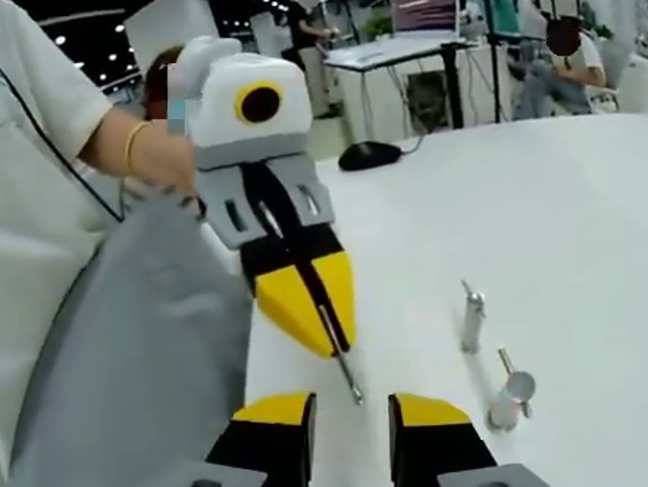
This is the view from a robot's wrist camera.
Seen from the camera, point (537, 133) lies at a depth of 19.0 in.
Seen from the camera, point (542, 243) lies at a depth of 11.1 in.
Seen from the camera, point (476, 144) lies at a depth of 19.4 in.
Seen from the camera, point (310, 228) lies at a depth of 6.6 in.
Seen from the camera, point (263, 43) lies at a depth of 173.6 in.
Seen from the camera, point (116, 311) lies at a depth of 9.1 in.
